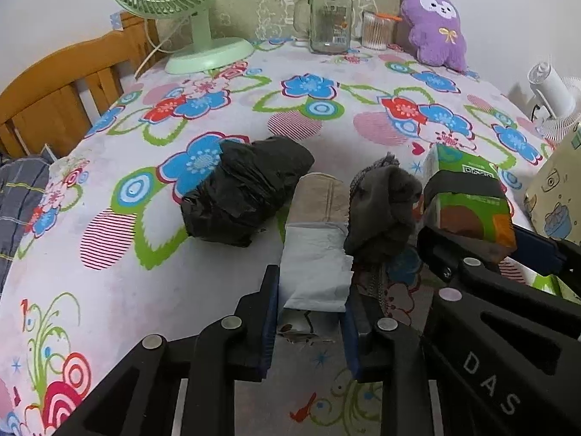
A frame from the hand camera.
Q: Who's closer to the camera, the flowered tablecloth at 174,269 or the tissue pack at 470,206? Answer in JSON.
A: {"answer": "tissue pack"}
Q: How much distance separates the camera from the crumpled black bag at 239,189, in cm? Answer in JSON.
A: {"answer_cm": 14.9}
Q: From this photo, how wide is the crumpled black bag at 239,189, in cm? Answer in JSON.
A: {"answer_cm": 4.8}
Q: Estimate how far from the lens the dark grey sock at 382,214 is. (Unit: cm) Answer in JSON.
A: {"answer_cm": 11.8}
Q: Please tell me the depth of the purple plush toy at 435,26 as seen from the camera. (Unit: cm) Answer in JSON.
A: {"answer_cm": 37.4}
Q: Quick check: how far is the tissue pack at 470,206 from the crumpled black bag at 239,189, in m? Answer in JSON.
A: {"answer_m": 0.129}
